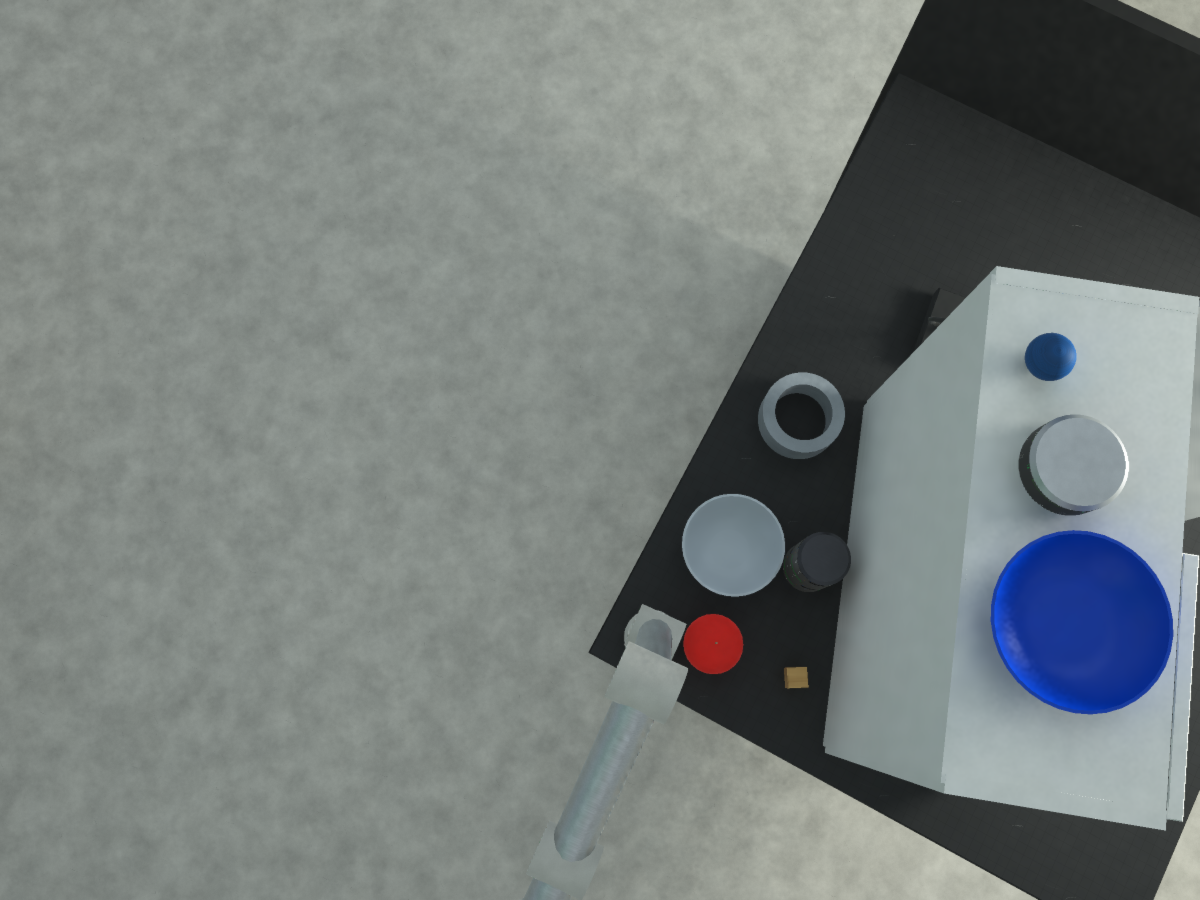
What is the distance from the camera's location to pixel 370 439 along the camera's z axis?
8.014 ft

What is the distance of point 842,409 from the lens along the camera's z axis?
150.6 centimetres

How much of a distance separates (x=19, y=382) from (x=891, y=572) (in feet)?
6.608

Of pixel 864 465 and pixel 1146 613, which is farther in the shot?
pixel 864 465

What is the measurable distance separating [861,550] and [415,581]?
3.957 ft

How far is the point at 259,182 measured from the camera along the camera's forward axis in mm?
2558

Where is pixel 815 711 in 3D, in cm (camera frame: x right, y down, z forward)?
(27.9, 33.9, 147.7)

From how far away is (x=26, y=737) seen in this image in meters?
2.322

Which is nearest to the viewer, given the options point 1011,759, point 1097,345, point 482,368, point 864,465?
point 1011,759

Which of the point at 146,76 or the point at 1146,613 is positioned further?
the point at 146,76

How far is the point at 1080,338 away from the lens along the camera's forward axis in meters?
1.034

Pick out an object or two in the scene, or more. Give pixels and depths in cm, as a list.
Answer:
- can (817, 562): 139.2 cm
- bowl (1082, 622): 98.0 cm

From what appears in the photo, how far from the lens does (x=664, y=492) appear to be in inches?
95.26

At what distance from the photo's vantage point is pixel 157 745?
2.319 m

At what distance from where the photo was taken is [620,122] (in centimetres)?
258.5

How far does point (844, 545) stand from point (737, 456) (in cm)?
21.4

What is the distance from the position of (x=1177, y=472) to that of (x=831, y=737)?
0.579m

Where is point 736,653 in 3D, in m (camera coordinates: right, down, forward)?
(0.172, 0.256, 1.434)
